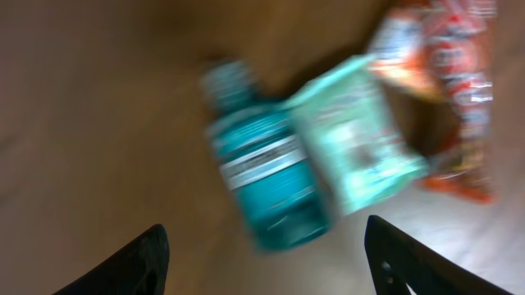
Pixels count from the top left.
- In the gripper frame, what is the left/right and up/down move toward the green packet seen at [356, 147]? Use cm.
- 8.0 cm right and 2.3 cm down
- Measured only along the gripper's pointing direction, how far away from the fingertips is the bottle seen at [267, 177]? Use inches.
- 5.0 in
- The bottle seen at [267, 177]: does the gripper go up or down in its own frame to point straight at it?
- Down
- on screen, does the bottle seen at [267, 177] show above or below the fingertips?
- Above
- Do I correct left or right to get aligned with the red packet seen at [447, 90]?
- Right
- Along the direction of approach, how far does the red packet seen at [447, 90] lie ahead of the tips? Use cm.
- 15.4 cm
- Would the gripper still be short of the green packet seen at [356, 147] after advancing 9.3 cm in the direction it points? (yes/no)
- Yes
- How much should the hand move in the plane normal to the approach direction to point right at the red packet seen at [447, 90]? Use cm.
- 15.9 cm right and 2.1 cm up
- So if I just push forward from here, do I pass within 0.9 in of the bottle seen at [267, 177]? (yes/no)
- No
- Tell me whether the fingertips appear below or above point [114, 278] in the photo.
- Above
